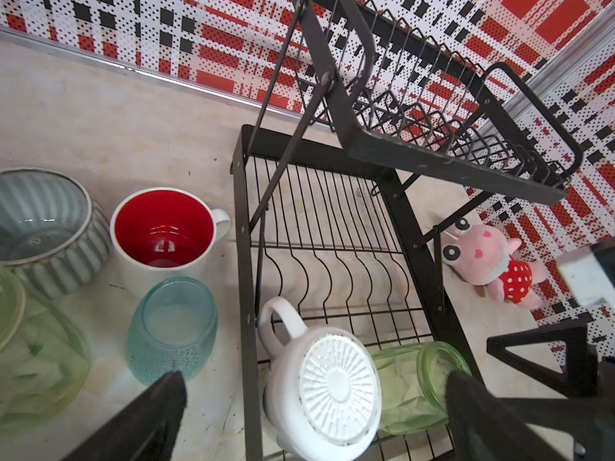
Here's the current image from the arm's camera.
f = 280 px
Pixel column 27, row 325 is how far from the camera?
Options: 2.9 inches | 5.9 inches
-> 5.9 inches
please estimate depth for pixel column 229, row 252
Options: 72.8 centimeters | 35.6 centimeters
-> 35.6 centimeters
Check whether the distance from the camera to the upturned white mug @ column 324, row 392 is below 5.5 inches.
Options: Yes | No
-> No
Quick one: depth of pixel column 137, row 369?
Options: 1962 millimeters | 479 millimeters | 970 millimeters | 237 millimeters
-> 237 millimeters
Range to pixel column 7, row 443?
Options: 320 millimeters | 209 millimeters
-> 209 millimeters
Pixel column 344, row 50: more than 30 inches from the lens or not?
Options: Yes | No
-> No
